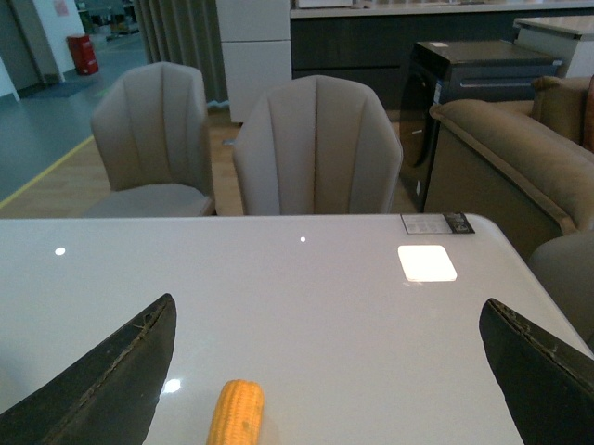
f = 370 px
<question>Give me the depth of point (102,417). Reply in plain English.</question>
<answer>As far as I can tell, point (102,417) is 6.9 cm from the camera.</answer>
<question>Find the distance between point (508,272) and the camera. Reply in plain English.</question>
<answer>Relative to the camera, point (508,272) sits at a depth of 65.4 cm.</answer>
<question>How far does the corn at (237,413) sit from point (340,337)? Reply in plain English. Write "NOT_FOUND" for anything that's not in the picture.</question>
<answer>From point (340,337) to the corn at (237,413) it is 20.8 cm.</answer>
